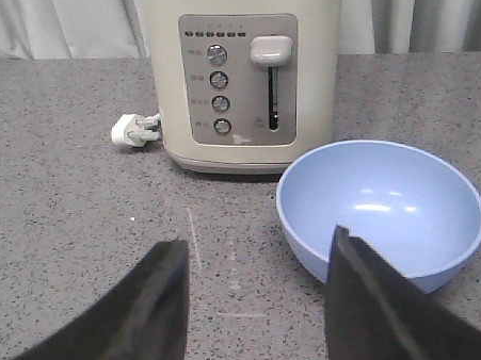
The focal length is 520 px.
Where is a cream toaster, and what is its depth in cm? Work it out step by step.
Position in the image: (240, 4)
Opposite edges: (149, 46), (336, 46)
Apparent span = 336 − 149 = 187 px
True span ≈ 13.6 cm
Distance = focal length × true span ÷ apparent span = 520 × 13.6 ÷ 187 = 37.8 cm
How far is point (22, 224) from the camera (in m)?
0.414
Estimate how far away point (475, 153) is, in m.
0.468
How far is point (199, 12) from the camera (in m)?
0.353
